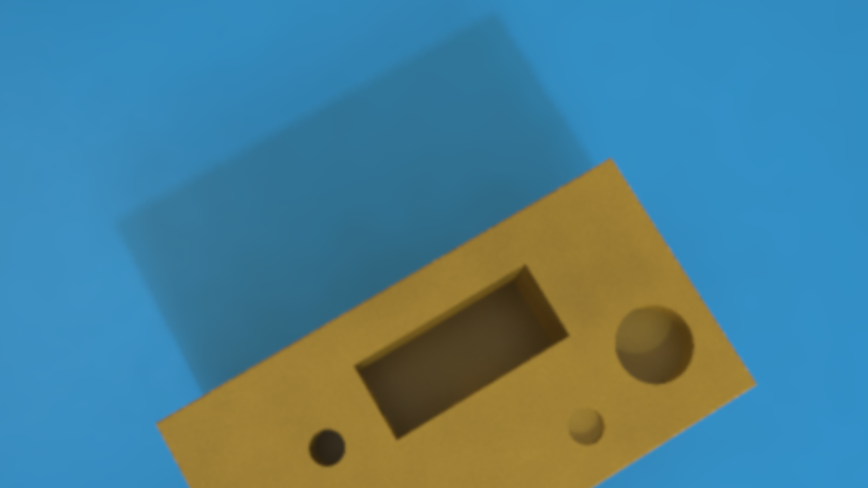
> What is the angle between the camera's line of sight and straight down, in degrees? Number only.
10
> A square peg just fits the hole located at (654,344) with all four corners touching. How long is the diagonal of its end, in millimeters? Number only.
20
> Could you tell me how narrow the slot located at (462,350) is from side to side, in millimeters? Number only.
21
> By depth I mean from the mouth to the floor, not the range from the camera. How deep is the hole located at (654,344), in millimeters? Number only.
9
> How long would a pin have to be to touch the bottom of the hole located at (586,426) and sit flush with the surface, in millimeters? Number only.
3
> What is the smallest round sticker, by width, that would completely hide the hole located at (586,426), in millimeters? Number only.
9
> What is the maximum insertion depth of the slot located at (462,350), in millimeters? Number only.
30
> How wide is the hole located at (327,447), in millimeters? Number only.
9
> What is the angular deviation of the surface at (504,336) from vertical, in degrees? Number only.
90
